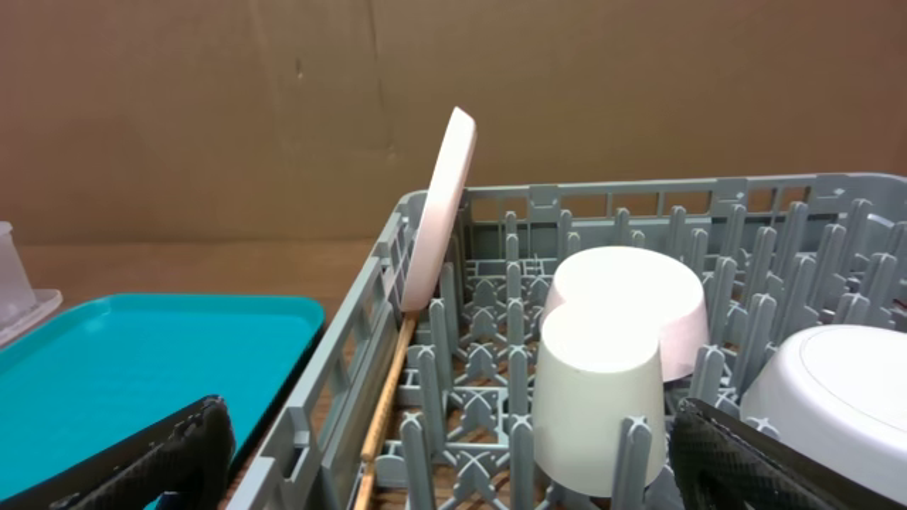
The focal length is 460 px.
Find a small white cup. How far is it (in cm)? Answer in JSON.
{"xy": [600, 366], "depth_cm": 21.6}
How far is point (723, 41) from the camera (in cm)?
50.8
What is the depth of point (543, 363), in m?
0.238
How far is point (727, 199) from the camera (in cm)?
47.6
